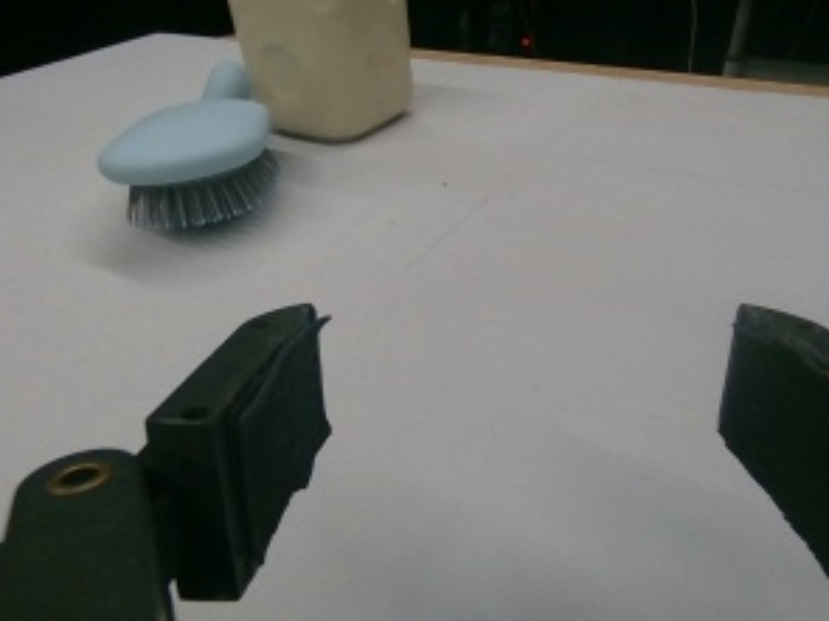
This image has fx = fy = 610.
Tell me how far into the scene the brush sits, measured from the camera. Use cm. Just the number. 24.7
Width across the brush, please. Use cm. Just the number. 7.9
